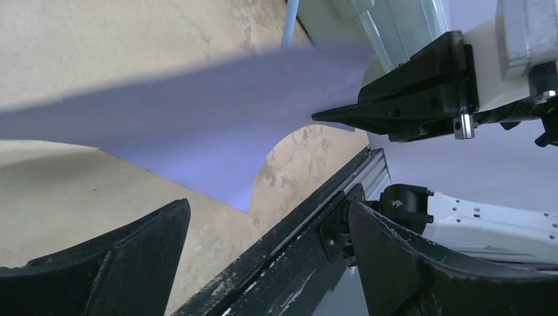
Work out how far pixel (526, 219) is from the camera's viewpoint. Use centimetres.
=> About 39.9 cm.
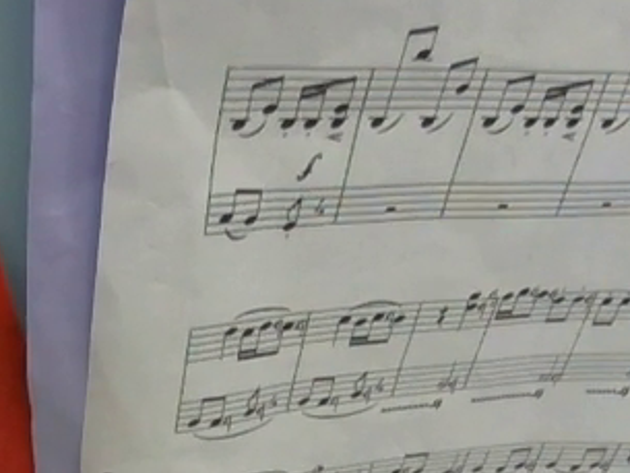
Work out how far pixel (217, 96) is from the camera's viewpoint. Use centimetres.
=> About 13.7 cm.
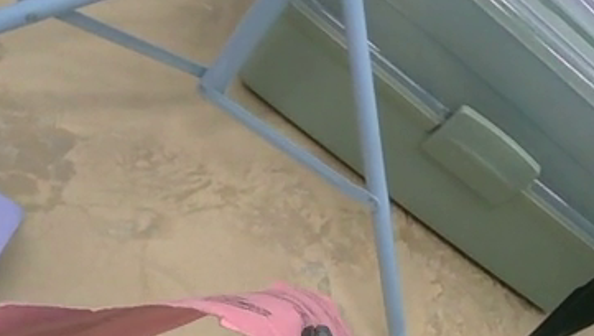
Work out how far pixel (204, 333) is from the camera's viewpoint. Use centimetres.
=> About 47.6 cm.
